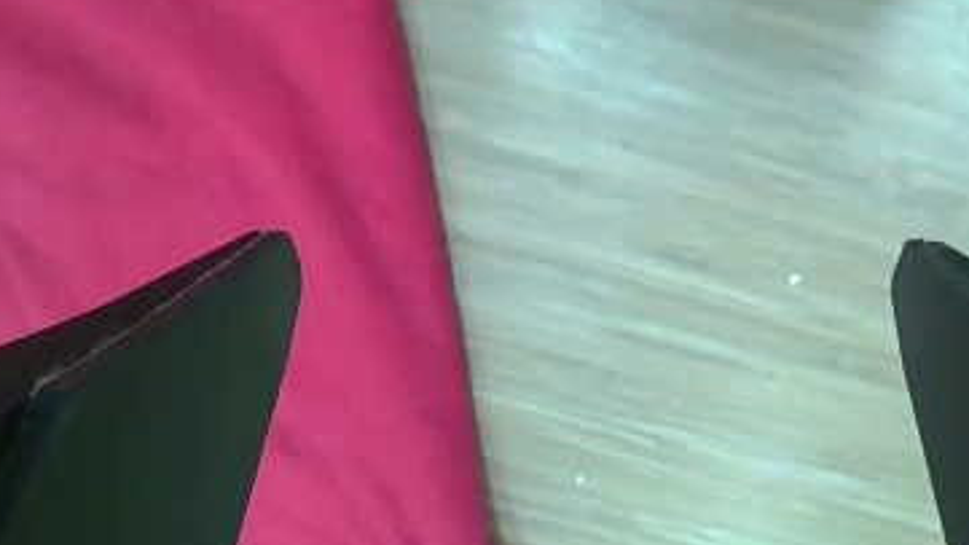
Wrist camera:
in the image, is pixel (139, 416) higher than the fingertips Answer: No.
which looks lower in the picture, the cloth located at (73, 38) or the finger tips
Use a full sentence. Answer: In the picture, the finger tips appear lower than the cloth located at (73, 38).
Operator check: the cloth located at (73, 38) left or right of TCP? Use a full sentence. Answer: Horizontally, the cloth is offset from the gripper to the left.
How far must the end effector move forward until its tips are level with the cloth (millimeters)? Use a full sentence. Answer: The gripper's remaining advance to be level with the cloth is 74mm.
